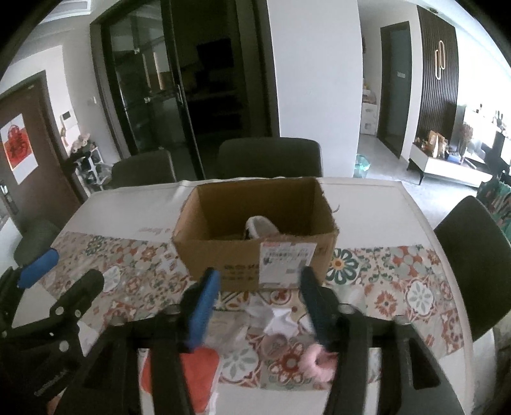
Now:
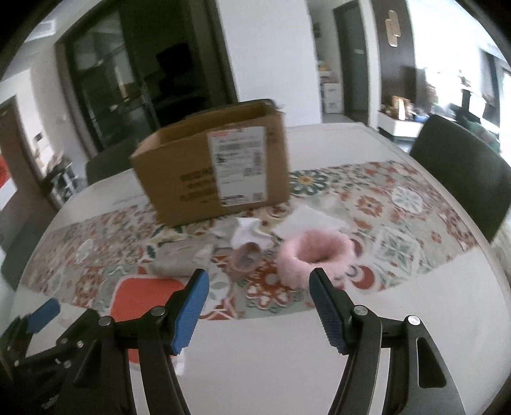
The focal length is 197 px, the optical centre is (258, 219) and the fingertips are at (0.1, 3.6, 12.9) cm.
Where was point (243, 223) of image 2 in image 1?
[276, 314]
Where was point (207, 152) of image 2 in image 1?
[257, 256]
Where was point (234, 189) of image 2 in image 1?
[273, 279]
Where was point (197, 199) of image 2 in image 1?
[236, 280]
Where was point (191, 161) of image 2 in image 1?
[239, 258]
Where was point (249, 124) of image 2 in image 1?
[302, 241]
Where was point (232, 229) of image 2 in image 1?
[265, 315]
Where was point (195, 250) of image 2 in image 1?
[231, 329]
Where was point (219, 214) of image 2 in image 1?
[254, 289]
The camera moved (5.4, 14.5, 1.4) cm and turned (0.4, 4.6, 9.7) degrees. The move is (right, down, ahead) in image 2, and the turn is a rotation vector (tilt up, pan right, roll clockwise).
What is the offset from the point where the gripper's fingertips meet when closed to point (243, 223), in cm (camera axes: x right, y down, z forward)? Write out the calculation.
In image 1: (276, 314)
Lens distortion: too large to triangulate
Depth by eye ≈ 27.9 cm
Right of the camera = (x - centre x) × depth / focal length = (243 - 258) × 27.9 / 197 = -2.1 cm
Down from the camera = (y - centre y) × depth / focal length = (223 - 219) × 27.9 / 197 = 0.6 cm
From the fingertips = (right, down, depth) - fingertips = (-2.1, 0.6, 27.9) - (0.1, 3.6, 12.9) = (-2.2, -3.0, 15.0) cm
Would the fingertips close on that exact spot? no
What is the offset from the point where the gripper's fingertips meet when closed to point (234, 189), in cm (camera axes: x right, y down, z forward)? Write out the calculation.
In image 1: (273, 279)
Lens distortion: small
Without the rotation = (273, 279) rotated by (-0.4, -4.6, -9.7) degrees = (267, 278)
Parallax in y = 278 - 189 = 89 px
Pixels from centre = 278 - 219 = 59 px
Depth = (focal length × move down - pixels from centre × move ahead) / parallax = (197 × 14.5 - 59 × 1.4) / 89 = (2856.5 - 82.6) / 89 = 2773.9 / 89 = 31.2 cm
Right of the camera = (x - centre x) × depth / focal length = (234 - 258) × 31.2 / 197 = -3.8 cm
Down from the camera = (y - centre y) × depth / focal length = (189 - 219) × 31.2 / 197 = -4.8 cm
From the fingertips = (right, down, depth) - fingertips = (-3.8, -4.8, 31.2) - (0.1, 3.6, 12.9) = (-3.9, -8.4, 18.3) cm
Would the fingertips close on that exact spot? no
